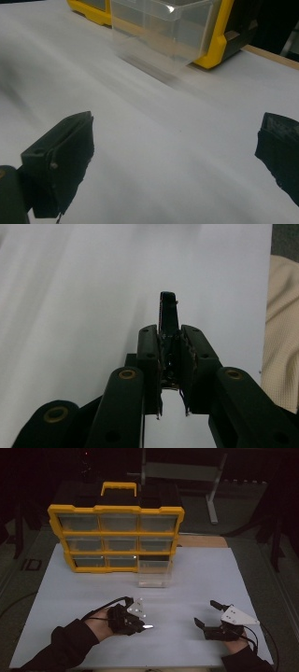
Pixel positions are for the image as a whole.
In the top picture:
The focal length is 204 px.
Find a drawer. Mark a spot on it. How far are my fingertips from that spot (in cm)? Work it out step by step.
Where the fingertips would meet: at (170, 123), depth ≈ 11.2 cm
Drawer: at (162, 32), depth ≈ 22.8 cm
Ahead = object depth − fingertip depth = 22.8 − 11.2 = 11.6 cm
Right of the fingertips ≈ 0.1 cm
Down from the fingertips ≈ -9.6 cm
Total distance = √(ahead² + right² + down²) = √(11.6² + 0.1² + (-9.6)²) = 15.1 cm
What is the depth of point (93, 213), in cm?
14.2
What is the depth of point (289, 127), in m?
0.074
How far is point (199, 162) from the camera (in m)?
0.185
